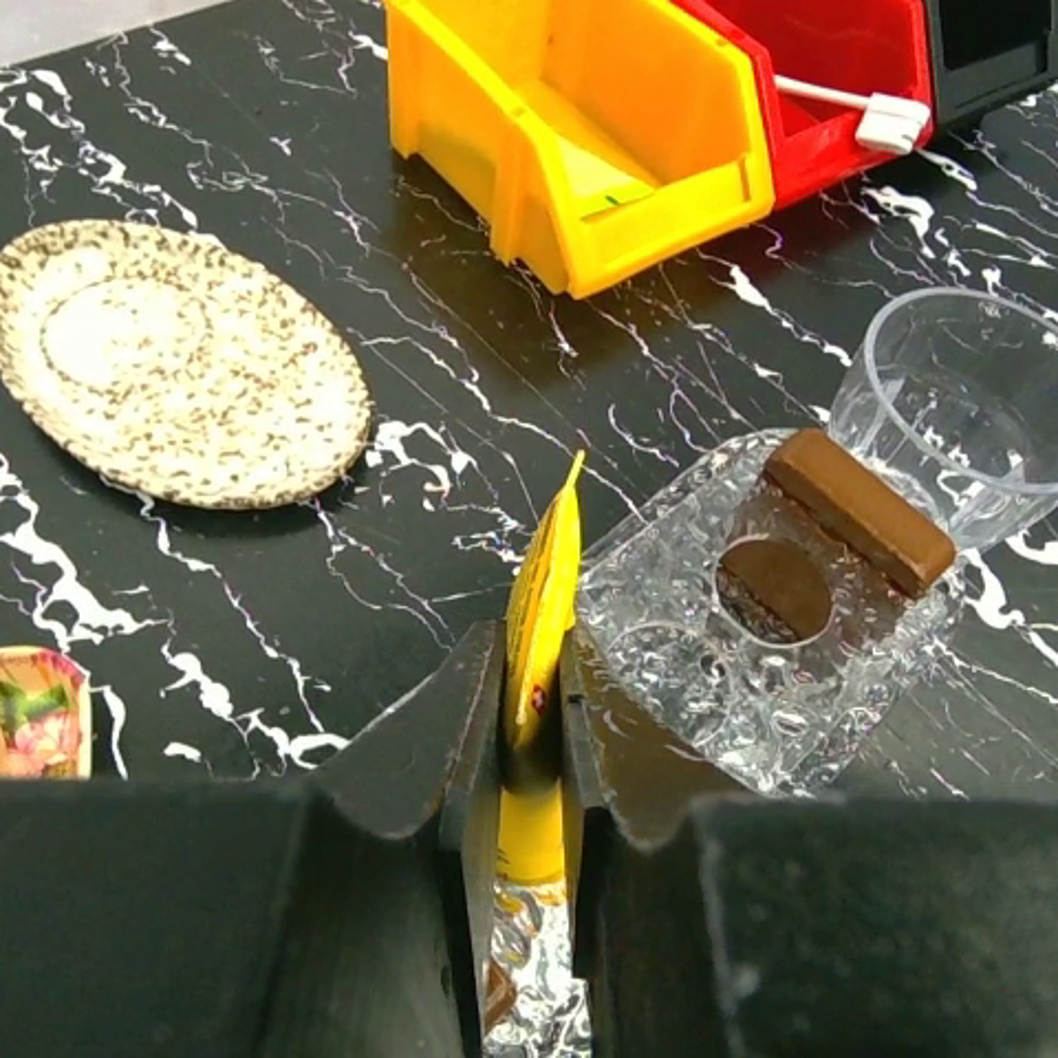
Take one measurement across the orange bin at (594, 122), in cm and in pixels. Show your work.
Real span ≈ 18.1 cm
Edge pixels: (397, 148), (765, 148)
Span in the image = 765 − 397 = 368 px
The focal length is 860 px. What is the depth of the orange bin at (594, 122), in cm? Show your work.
Distance = focal length × real span / span in the image = 860 × 18.1 / 368 = 42.3 cm
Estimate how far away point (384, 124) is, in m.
0.453
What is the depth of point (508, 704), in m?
0.123
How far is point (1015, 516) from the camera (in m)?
0.263
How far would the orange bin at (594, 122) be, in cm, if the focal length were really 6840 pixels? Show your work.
Distance = focal length × real span / span in the image = 6840 × 18.1 / 368 = 336.4 cm
